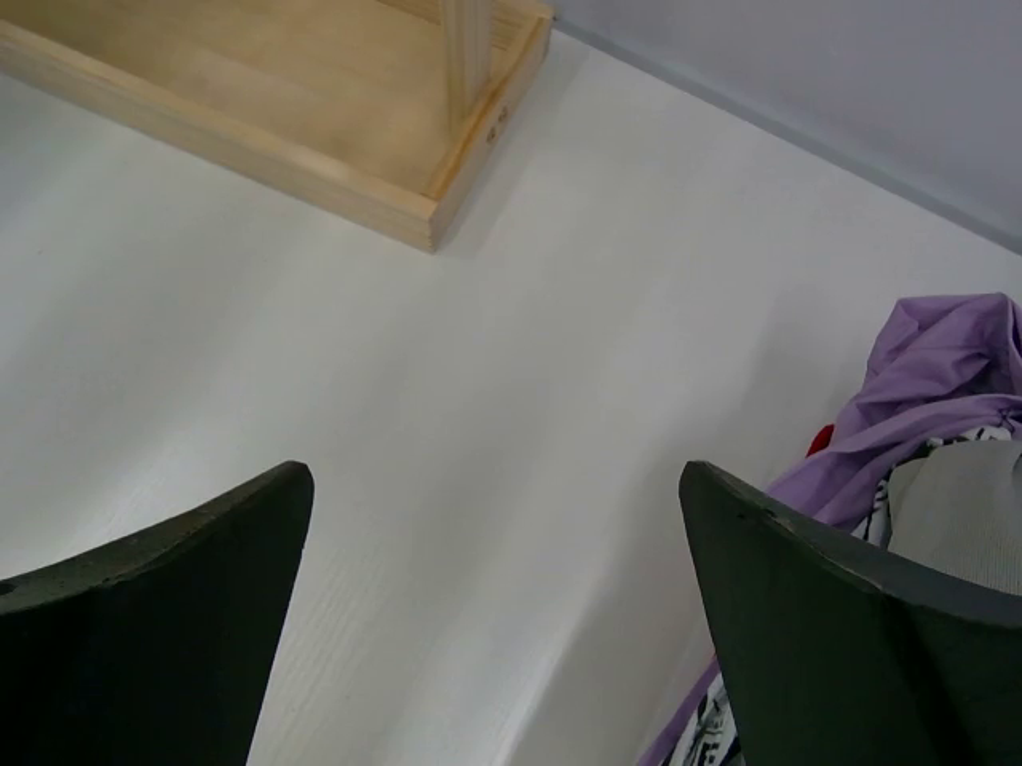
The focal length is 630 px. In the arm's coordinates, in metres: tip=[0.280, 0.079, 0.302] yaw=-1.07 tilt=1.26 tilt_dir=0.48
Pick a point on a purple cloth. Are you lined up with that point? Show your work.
Purple cloth: at (946, 359)
Spot straight below the gripper: (465, 580)
Error right in the image ≈ 0.237 m
Error up in the image ≈ 0.095 m
Image right, in the arm's axes = (cos(yaw), sin(yaw)) = (cos(-1.07), sin(-1.07)) = (0.480, -0.877)
Image up, in the arm's axes = (-sin(yaw), cos(yaw)) = (0.877, 0.480)
Move = error right · image right + error up · image up = 0.237 · (0.480, -0.877) + 0.095 · (0.877, 0.480) = (0.197, -0.162) m
New position = tip + move = (0.280, 0.079) + (0.197, -0.162) = (0.477, -0.083) m
Length of the move = √(0.197² + (-0.162)²) = 0.255 m
Lined up (within 0.02 m)? 0.255 ≥ 0.02, so no
